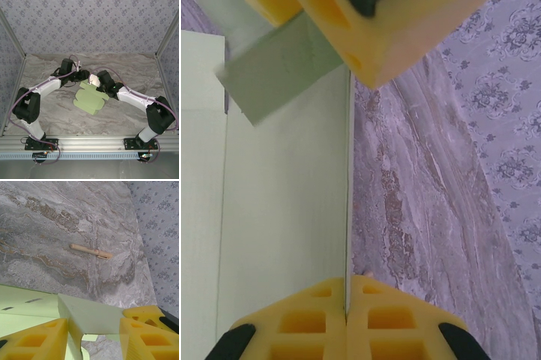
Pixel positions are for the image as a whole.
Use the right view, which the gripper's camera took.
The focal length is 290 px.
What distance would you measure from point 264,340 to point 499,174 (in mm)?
481

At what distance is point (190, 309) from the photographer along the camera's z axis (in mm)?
160

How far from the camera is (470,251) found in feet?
1.326

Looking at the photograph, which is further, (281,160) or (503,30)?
(503,30)

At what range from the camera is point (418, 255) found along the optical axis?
33.4 centimetres

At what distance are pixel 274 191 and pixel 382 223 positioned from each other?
175 millimetres

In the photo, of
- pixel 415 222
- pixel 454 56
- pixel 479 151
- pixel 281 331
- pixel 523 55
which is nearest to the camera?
pixel 281 331

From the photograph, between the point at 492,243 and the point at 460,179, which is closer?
the point at 460,179

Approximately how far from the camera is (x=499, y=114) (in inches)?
17.15

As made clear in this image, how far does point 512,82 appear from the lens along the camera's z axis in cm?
40.8

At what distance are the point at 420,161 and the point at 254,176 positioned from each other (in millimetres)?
241

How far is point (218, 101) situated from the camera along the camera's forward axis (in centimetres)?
17.6

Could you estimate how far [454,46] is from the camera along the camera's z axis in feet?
1.424

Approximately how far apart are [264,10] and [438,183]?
328 mm

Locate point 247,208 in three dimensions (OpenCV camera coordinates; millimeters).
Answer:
(-62, 16, 158)

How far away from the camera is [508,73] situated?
40.6cm

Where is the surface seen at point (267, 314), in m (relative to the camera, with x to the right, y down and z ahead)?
(-0.022, 0.032, 0.067)

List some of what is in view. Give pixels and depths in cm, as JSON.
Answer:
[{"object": "paper box", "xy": [281, 210], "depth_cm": 14.0}]
